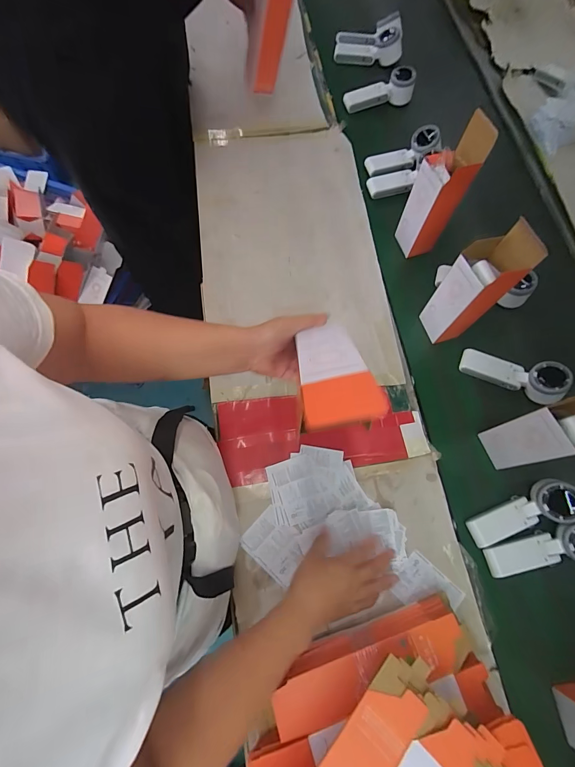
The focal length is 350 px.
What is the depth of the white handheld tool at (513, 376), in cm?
60.8
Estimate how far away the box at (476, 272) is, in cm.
54.3
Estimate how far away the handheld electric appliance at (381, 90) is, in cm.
82.8
